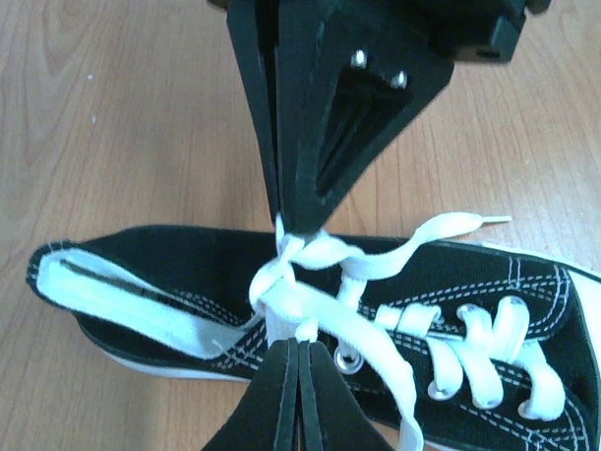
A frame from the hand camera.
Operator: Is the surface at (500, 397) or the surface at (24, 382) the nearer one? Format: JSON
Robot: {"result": "surface at (500, 397)"}
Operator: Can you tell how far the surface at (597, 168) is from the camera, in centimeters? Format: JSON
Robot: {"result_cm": 22.1}
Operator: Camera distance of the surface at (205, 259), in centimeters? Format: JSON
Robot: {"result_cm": 16.2}
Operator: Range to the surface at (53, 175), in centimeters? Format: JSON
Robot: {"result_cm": 21.6}
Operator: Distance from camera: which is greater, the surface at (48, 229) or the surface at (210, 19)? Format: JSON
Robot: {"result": "surface at (210, 19)"}
